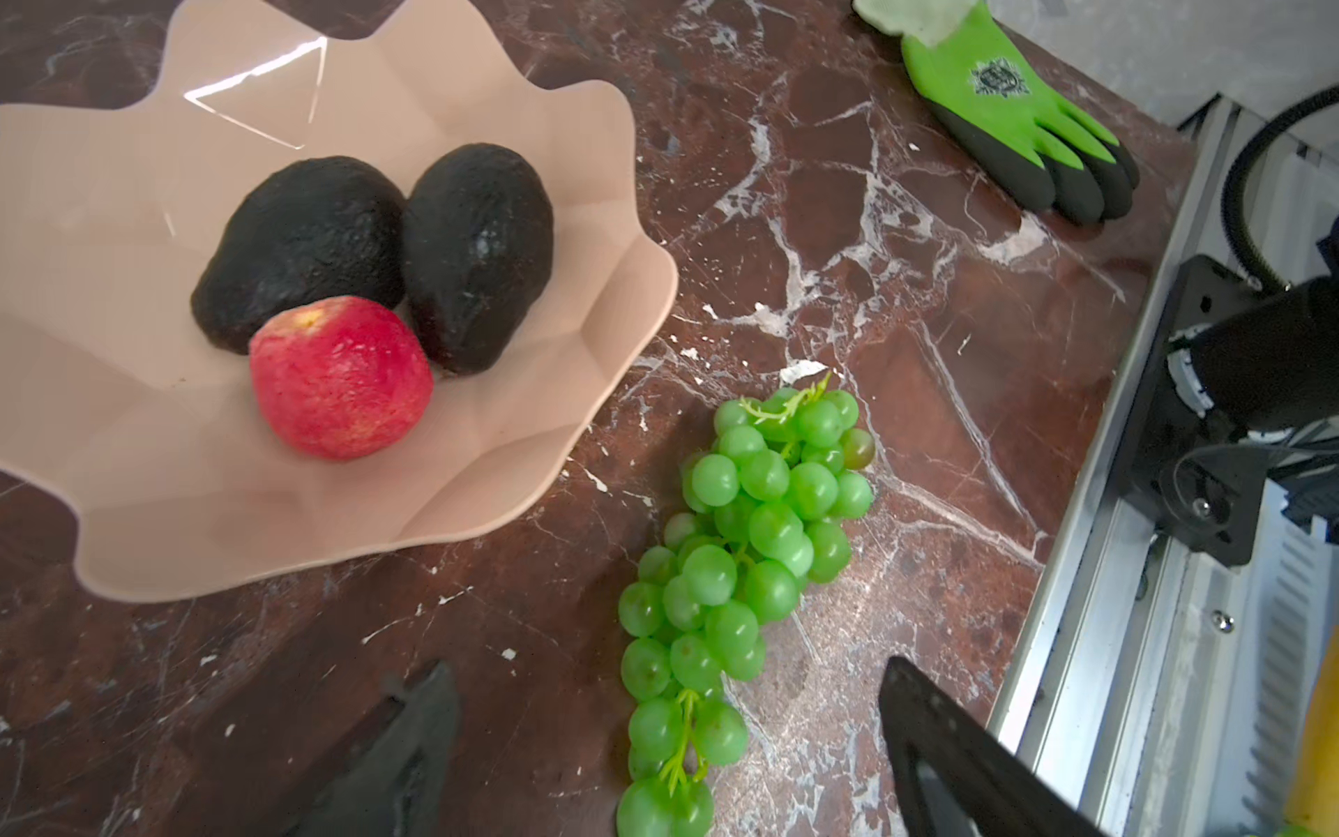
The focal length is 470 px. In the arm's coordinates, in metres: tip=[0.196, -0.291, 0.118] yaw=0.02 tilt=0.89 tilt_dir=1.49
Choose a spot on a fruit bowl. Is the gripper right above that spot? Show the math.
Fruit bowl: pixel (183, 521)
Spot straight below the gripper: (636, 668)
Offset right in the image ≈ -0.142 m
Offset up in the image ≈ 0.042 m
Image right, in the arm's axes = (cos(yaw), sin(yaw)) = (cos(0.02), sin(0.02)) = (1.000, 0.020)
Image up, in the arm's axes = (-sin(yaw), cos(yaw)) = (-0.020, 1.000)
Move = offset right × image right + offset up × image up = -0.142 × (1.000, 0.020) + 0.042 × (-0.020, 1.000) = (-0.143, 0.039) m
Target = tip + move = (0.196, -0.291) + (-0.143, 0.039) = (0.053, -0.252) m
Distance to move = √((-0.143)² + 0.039²) = 0.148 m
Lined up (within 0.02 m)? 0.148 ≥ 0.02, so no
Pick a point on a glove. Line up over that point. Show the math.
Glove: pixel (964, 109)
Spot straight below the gripper: (636, 668)
Offset right in the image ≈ 0.230 m
Offset up in the image ≈ 0.330 m
Image right, in the arm's axes = (cos(yaw), sin(yaw)) = (cos(0.02), sin(0.02)) = (1.000, 0.020)
Image up, in the arm's axes = (-sin(yaw), cos(yaw)) = (-0.020, 1.000)
Move = offset right × image right + offset up × image up = 0.230 × (1.000, 0.020) + 0.330 × (-0.020, 1.000) = (0.223, 0.335) m
Target = tip + move = (0.196, -0.291) + (0.223, 0.335) = (0.419, 0.044) m
Distance to move = √(0.223² + 0.335²) = 0.402 m
Lined up to begin with (within 0.02 m)? 0.402 ≥ 0.02, so no
